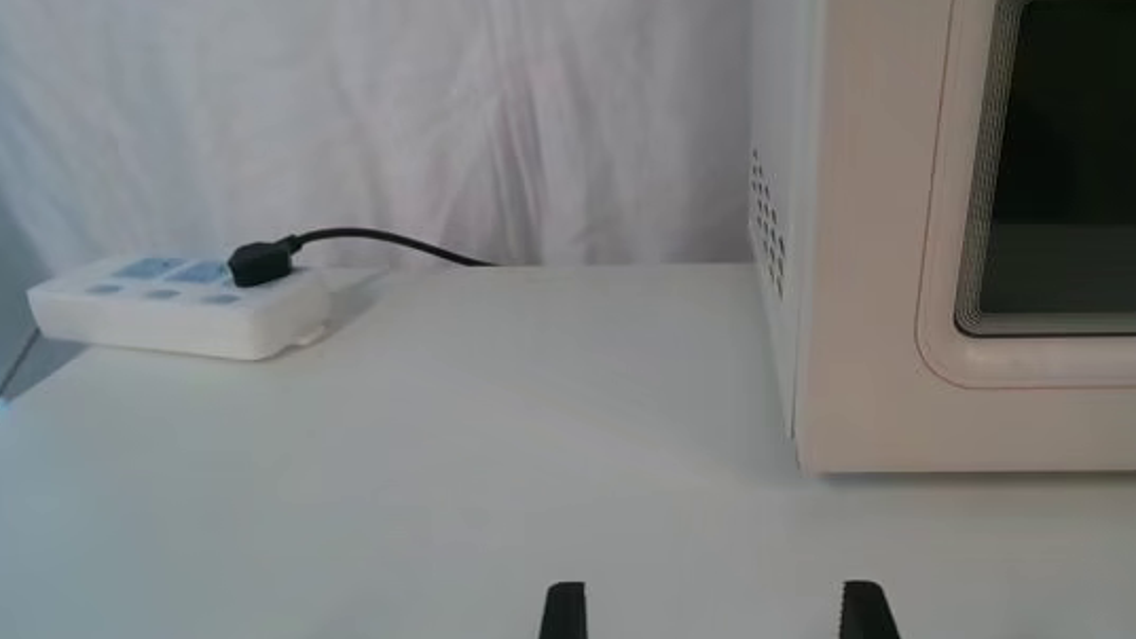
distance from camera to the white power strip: 18.5 in
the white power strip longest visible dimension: 7.1 in
